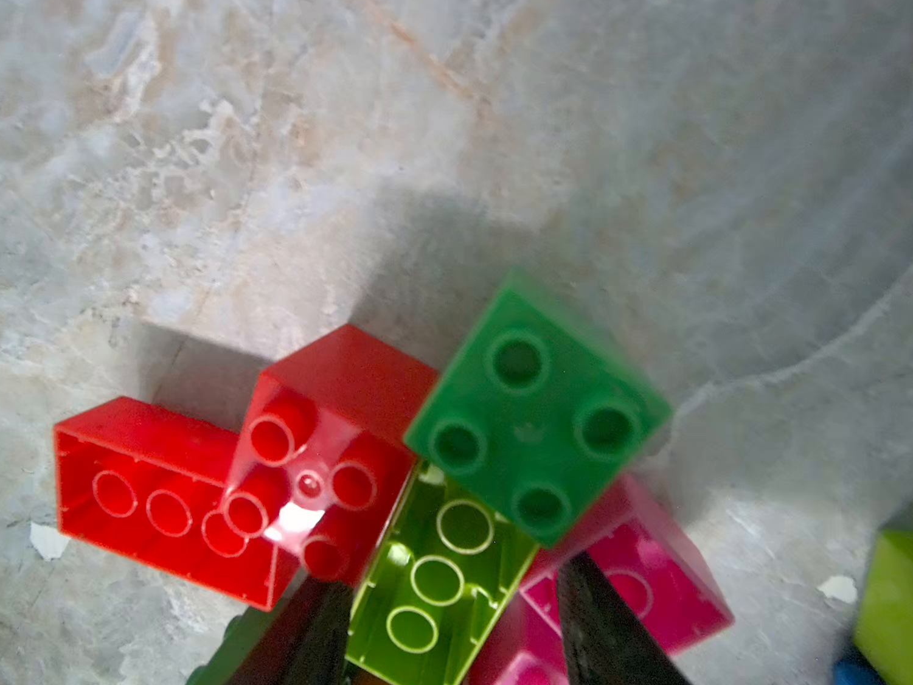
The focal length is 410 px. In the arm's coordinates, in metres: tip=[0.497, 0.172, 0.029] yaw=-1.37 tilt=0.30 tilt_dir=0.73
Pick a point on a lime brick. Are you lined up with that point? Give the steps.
Lime brick: pixel (422, 620)
Where the gripper would land: (447, 569)
Gap right in the picture ≈ -0.004 m
Gap up in the picture ≈ -0.005 m
Picture right, in the arm's axes = (cos(yaw), sin(yaw)) = (cos(-1.37), sin(-1.37)) = (0.199, -0.980)
Picture up, in the arm's axes = (-sin(yaw), cos(yaw)) = (0.980, 0.199)
Move = gap right × picture right + gap up × picture up = -0.004 × (0.199, -0.980) + (-0.005) × (0.980, 0.199) = (-0.006, 0.003) m
New position = tip + move = (0.497, 0.172) + (-0.006, 0.003) = (0.491, 0.175) m
Length of the move = √((-0.006)² + 0.003²) = 0.007 m
Lined up (within 0.02 m)? 0.007 < 0.02, so yes
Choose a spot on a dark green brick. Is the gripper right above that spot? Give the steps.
Dark green brick: pixel (538, 410)
Where the gripper would land: (447, 569)
Gap right in the picture ≈ 0.017 m
Gap up in the picture ≈ 0.045 m
Picture right, in the arm's axes = (cos(yaw), sin(yaw)) = (cos(-1.37), sin(-1.37)) = (0.199, -0.980)
Picture up, in the arm's axes = (-sin(yaw), cos(yaw)) = (0.980, 0.199)
Move = gap right × picture right + gap up × picture up = 0.017 × (0.199, -0.980) + 0.045 × (0.980, 0.199) = (0.047, -0.008) m
New position = tip + move = (0.497, 0.172) + (0.047, -0.008) = (0.544, 0.164) m
Length of the move = √(0.047² + (-0.008)²) = 0.048 m
Lined up (within 0.02 m)? 0.048 ≥ 0.02, so no
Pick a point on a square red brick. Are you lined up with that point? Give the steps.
Square red brick: pixel (325, 455)
Where the gripper would land: (447, 569)
Gap right in the picture ≈ -0.025 m
Gap up in the picture ≈ 0.030 m
Picture right, in the arm's axes = (cos(yaw), sin(yaw)) = (cos(-1.37), sin(-1.37)) = (0.199, -0.980)
Picture up, in the arm's axes = (-sin(yaw), cos(yaw)) = (0.980, 0.199)
Move = gap right × picture right + gap up × picture up = -0.025 × (0.199, -0.980) + 0.030 × (0.980, 0.199) = (0.024, 0.030) m
New position = tip + move = (0.497, 0.172) + (0.024, 0.030) = (0.521, 0.202) m
Length of the move = √(0.024² + 0.030²) = 0.038 m
Lined up (within 0.02 m)? 0.038 ≥ 0.02, so no
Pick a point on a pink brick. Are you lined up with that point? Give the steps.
Pink brick: pixel (640, 581)
Where the gripper would land: (447, 569)
Gap right in the picture ≈ 0.041 m
Gap up in the picture ≈ 0.004 m
Picture right, in the arm's axes = (cos(yaw), sin(yaw)) = (cos(-1.37), sin(-1.37)) = (0.199, -0.980)
Picture up, in the arm's axes = (-sin(yaw), cos(yaw)) = (0.980, 0.199)
Move = gap right × picture right + gap up × picture up = 0.041 × (0.199, -0.980) + 0.004 × (0.980, 0.199) = (0.012, -0.039) m
New position = tip + move = (0.497, 0.172) + (0.012, -0.039) = (0.509, 0.133) m
Length of the move = √(0.012² + (-0.039)²) = 0.041 m
Lined up (within 0.02 m)? 0.041 ≥ 0.02, so no
